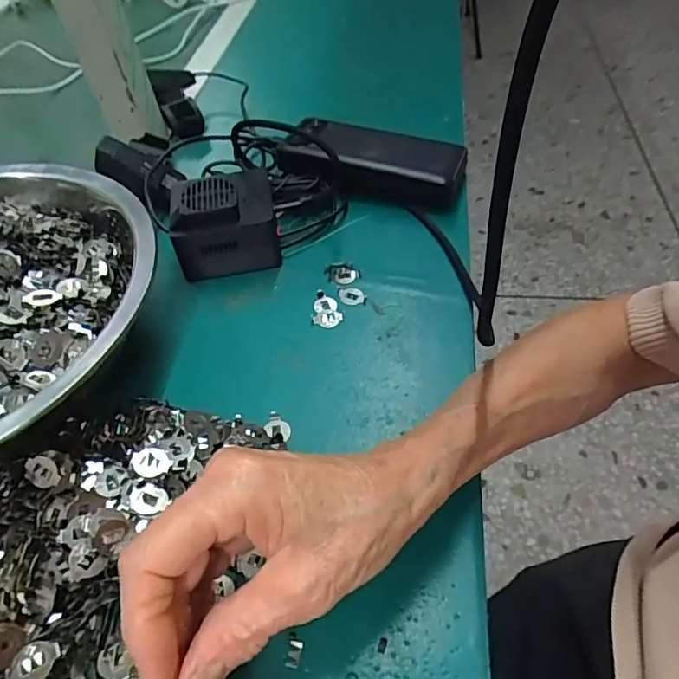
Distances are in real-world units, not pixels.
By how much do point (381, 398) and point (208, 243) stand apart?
0.172m

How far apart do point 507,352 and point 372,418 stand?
8.7 centimetres

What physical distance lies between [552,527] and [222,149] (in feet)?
2.908

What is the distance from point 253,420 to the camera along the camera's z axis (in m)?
0.318

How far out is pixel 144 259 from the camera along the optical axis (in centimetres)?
31.9

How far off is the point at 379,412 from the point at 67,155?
2.099 ft

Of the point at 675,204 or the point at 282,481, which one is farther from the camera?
the point at 675,204

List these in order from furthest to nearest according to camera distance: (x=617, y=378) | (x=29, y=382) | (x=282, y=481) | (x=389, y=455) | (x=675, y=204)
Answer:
(x=675, y=204)
(x=617, y=378)
(x=29, y=382)
(x=389, y=455)
(x=282, y=481)

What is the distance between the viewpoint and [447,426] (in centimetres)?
24.3

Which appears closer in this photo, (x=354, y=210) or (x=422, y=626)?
(x=422, y=626)

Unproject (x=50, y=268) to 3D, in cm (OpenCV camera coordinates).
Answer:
(-18.2, -4.5, 33.5)

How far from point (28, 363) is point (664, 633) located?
42.8 centimetres

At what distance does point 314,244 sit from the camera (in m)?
0.429

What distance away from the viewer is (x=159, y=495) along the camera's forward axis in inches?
10.77

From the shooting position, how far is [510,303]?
4.618 feet

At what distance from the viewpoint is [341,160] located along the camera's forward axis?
1.436 ft

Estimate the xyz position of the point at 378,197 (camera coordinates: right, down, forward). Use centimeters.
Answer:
(3.3, -12.1, 45.0)

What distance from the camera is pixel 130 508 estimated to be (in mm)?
268

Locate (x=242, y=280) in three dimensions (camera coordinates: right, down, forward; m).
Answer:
(-0.074, -0.046, 0.408)

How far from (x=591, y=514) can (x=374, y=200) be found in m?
0.856

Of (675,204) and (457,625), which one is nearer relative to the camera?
(457,625)

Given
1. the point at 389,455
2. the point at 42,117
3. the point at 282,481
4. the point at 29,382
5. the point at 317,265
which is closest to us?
the point at 282,481

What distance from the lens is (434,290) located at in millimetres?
383
